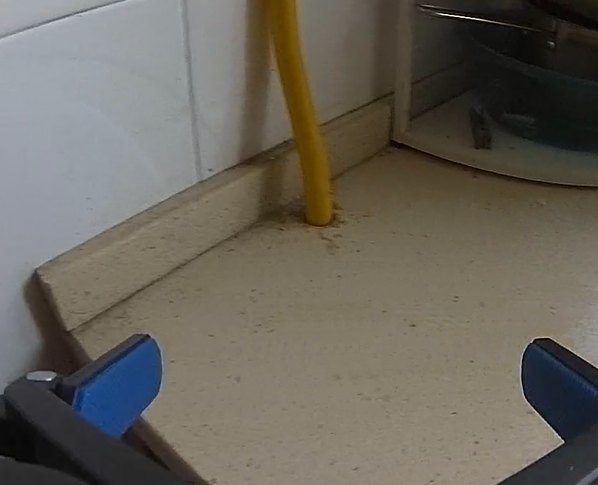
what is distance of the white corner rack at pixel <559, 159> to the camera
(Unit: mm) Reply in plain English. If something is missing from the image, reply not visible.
Approximately 405 millimeters.
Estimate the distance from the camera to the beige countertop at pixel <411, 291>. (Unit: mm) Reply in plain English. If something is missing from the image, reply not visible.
312 millimeters from the camera.
